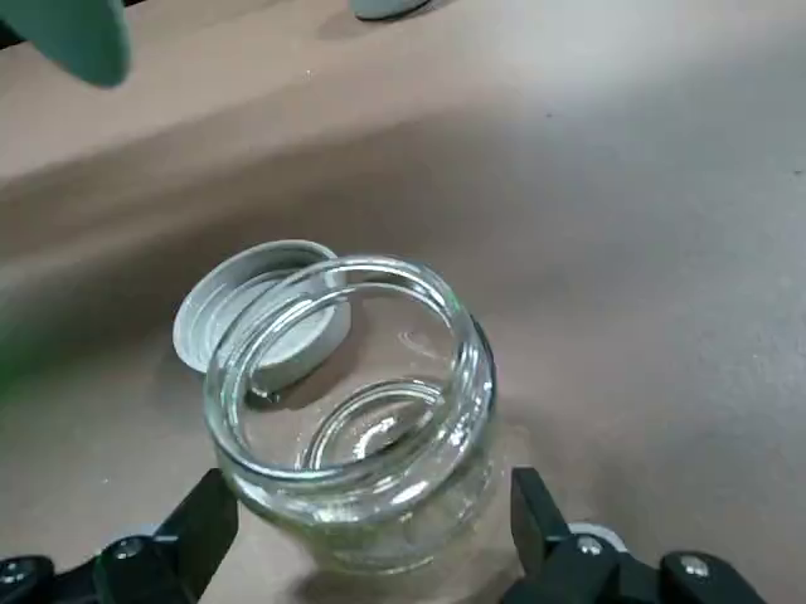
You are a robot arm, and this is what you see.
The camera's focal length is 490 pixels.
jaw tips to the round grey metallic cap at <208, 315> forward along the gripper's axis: 10 centimetres
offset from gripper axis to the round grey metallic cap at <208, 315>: 9 centimetres to the left, 4 centimetres up
